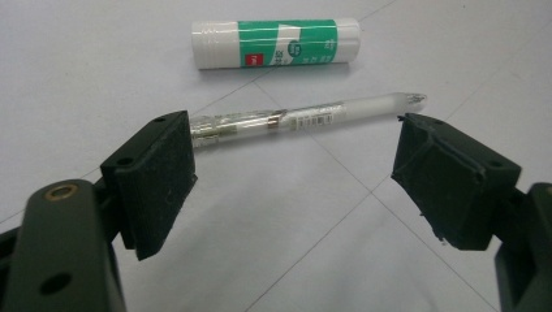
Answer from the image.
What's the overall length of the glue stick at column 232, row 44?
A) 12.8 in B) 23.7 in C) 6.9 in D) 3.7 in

D) 3.7 in

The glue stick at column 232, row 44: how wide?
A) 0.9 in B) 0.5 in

A) 0.9 in

